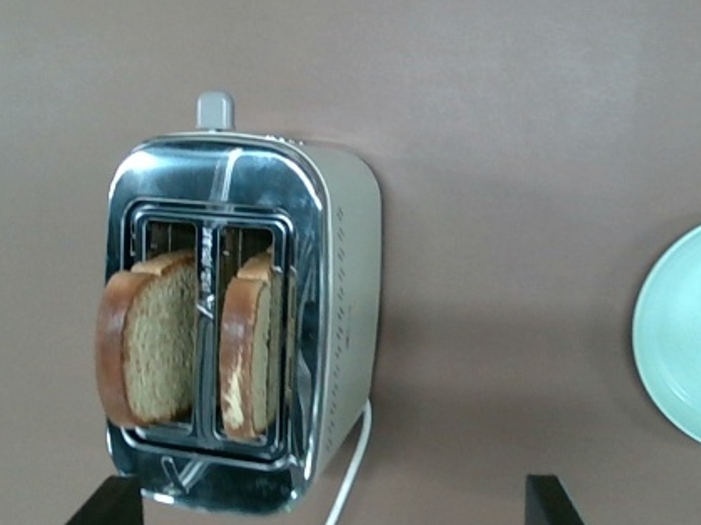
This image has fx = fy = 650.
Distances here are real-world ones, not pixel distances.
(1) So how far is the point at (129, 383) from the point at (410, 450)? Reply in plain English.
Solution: A straight line from the point at (129, 383) to the point at (410, 450) would be 28.9 centimeters long.
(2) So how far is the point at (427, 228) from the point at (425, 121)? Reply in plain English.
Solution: A straight line from the point at (427, 228) to the point at (425, 121) would be 9.1 centimeters long.
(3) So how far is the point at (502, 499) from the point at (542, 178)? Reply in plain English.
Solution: A straight line from the point at (502, 499) to the point at (542, 178) would be 28.5 centimeters long.
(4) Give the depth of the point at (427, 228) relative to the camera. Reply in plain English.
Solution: Looking through the camera, the point at (427, 228) is about 55.8 centimeters away.
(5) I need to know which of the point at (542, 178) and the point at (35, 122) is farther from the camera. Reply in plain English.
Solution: Of the point at (542, 178) and the point at (35, 122), the more distant from the viewpoint is the point at (35, 122).
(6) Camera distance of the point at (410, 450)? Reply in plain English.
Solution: Looking through the camera, the point at (410, 450) is about 59.0 centimeters away.
